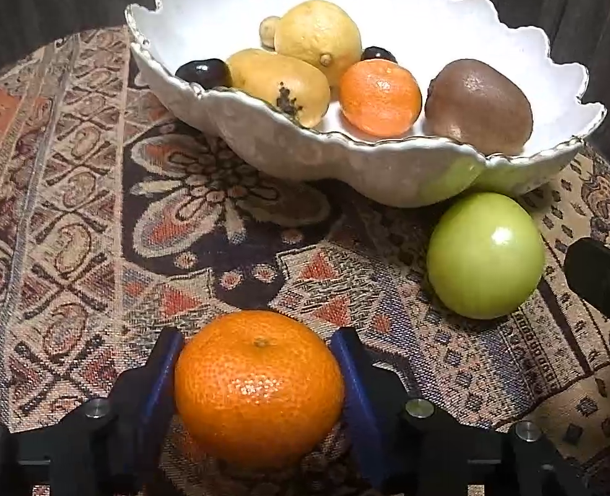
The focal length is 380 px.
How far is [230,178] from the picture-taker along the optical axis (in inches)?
7.19

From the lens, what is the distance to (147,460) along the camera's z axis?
69 mm

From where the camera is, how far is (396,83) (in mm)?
181

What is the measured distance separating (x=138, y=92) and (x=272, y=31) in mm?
108

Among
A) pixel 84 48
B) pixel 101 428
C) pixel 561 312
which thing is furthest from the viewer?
pixel 84 48

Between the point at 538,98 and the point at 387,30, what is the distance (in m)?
0.141

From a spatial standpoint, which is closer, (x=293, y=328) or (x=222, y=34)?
(x=293, y=328)

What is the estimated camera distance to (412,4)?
0.273m

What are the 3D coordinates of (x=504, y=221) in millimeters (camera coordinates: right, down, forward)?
(71, -9, 123)

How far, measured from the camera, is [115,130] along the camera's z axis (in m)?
0.199

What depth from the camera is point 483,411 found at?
122mm

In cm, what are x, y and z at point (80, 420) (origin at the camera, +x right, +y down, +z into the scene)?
(-4.7, 3.8, 6.6)

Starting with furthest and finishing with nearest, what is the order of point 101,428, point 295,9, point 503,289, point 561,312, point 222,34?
point 222,34 > point 295,9 > point 561,312 > point 503,289 > point 101,428

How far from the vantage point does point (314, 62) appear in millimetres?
194

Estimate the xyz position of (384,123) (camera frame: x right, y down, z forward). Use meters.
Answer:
(0.042, -0.063, 0.187)

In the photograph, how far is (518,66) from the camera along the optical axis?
0.741 feet

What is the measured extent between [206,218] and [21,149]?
0.140 metres

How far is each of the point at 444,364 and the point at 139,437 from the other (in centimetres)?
10.9

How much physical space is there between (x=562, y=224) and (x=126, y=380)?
224mm

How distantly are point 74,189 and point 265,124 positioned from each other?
11.9cm

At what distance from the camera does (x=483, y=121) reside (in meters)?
0.172

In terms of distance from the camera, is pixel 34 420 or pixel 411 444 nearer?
pixel 411 444

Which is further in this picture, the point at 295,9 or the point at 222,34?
the point at 222,34
